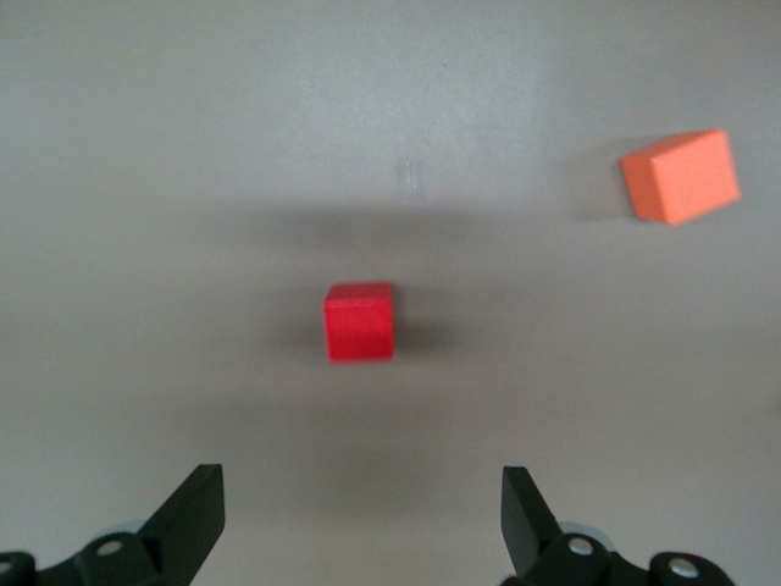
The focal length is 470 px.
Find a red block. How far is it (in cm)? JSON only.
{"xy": [356, 308], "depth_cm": 34.2}
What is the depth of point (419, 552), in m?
0.462
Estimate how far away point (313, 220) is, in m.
0.368
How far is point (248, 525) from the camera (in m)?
0.452
